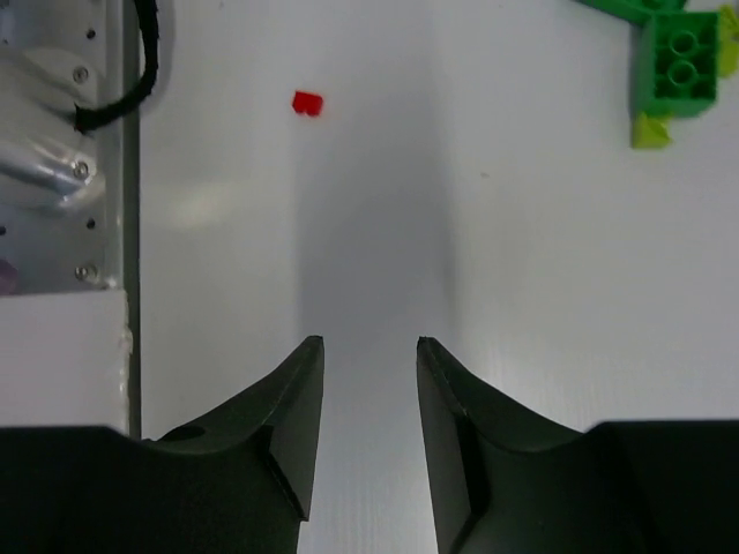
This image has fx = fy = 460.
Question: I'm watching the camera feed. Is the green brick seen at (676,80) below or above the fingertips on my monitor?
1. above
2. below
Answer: 1. above

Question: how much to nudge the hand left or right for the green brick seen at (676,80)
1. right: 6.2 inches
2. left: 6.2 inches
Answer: 1. right: 6.2 inches

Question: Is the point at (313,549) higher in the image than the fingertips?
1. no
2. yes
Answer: 1. no

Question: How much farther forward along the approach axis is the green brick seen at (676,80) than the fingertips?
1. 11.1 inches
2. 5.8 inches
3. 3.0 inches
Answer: 2. 5.8 inches

